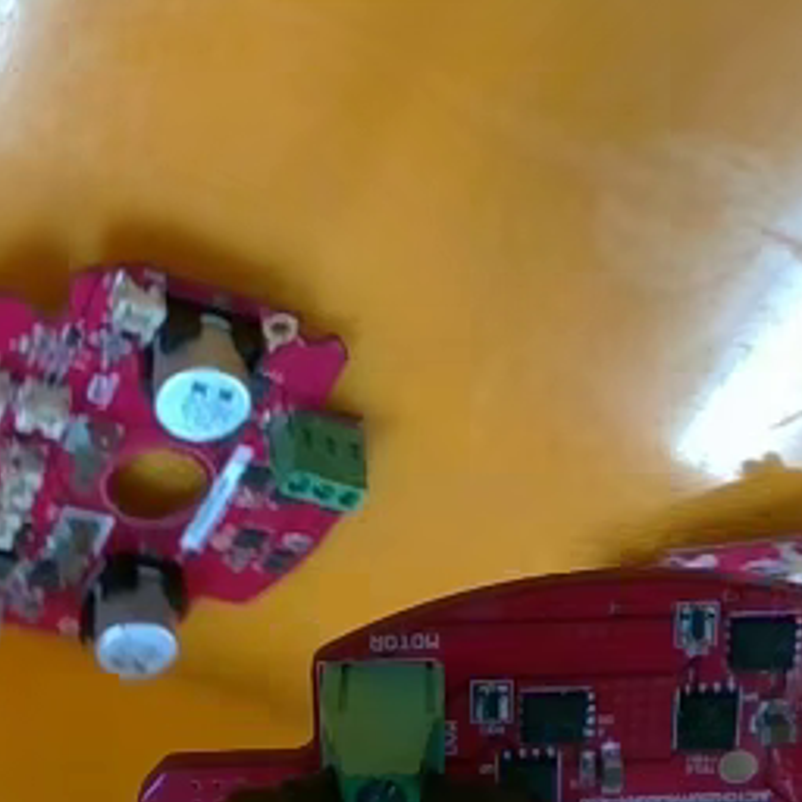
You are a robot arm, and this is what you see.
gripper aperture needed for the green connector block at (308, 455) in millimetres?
17

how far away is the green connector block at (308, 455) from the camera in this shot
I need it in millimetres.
220

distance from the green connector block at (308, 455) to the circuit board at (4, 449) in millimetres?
54

